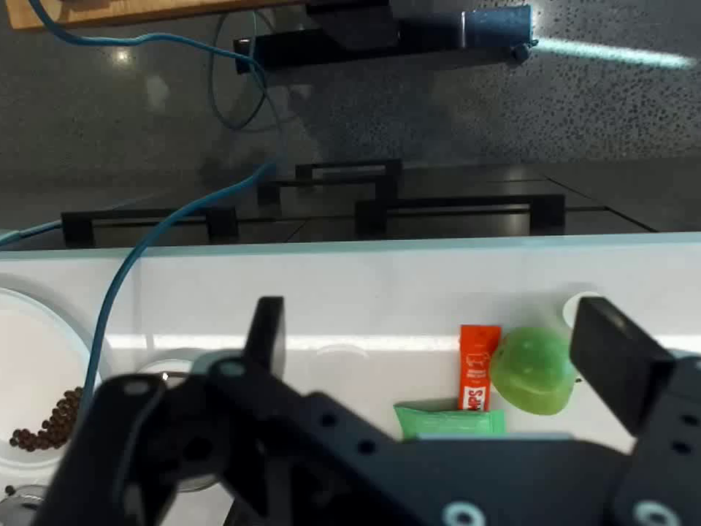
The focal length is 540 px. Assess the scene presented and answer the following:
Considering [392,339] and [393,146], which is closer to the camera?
[392,339]

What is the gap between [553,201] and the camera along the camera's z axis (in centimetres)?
61.9

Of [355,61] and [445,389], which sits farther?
[355,61]

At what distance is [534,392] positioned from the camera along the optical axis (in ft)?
1.386

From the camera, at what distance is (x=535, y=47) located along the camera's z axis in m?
1.158

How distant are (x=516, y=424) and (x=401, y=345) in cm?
12.6

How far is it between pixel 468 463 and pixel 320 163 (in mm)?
1218

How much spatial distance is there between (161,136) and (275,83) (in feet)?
1.061

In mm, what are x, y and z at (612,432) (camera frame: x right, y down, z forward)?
(235, 153, 493)

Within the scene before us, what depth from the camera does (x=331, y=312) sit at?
1.629ft

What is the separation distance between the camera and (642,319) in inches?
18.24

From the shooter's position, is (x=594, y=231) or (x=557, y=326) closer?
(x=557, y=326)

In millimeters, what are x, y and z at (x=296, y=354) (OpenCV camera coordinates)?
(-53, 88, 513)

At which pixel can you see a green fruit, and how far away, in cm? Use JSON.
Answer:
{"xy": [534, 369], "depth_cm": 42.2}

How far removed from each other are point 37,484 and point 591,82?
121.7 centimetres

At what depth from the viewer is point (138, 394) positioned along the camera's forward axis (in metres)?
0.103

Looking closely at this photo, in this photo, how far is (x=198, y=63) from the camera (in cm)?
126.1

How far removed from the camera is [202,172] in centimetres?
133.2
